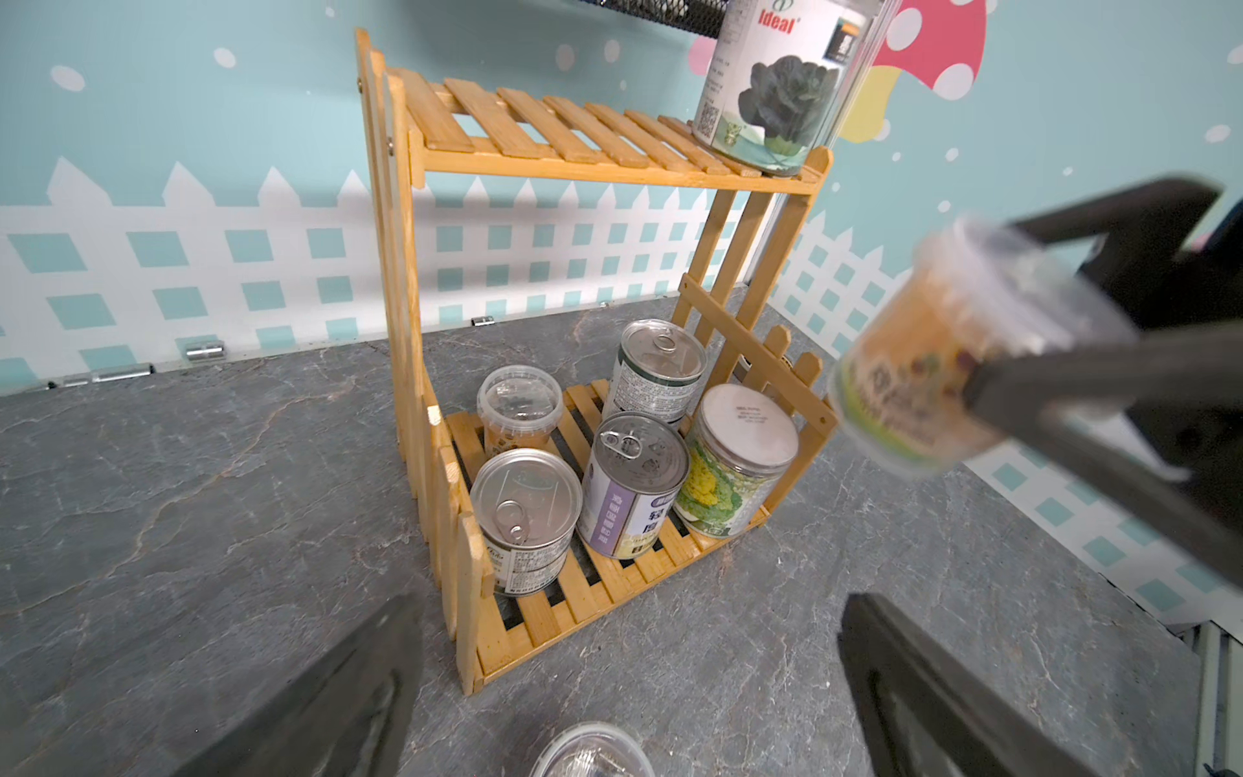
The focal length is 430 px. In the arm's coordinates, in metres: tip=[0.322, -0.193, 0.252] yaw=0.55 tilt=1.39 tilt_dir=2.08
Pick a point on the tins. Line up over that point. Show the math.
Tins: at (523, 497)
Spot straight below the gripper: below the picture
Error right in the picture ≈ -0.038 m
Error up in the picture ≈ 0.143 m
Picture right, in the arm's axes = (cos(yaw), sin(yaw)) = (cos(0.55), sin(0.55)) = (0.853, 0.523)
Picture up, in the arm's axes = (-sin(yaw), cos(yaw)) = (-0.523, 0.853)
Move = error right · picture right + error up · picture up = -0.038 · (0.853, 0.523) + 0.143 · (-0.523, 0.853) = (-0.107, 0.102) m
Target = tip + move = (0.322, -0.193) + (-0.107, 0.102) = (0.215, -0.091) m
Distance to move = √((-0.107)² + 0.102²) = 0.148 m
Lined up before the move (within 0.02 m)? 0.148 ≥ 0.02, so no
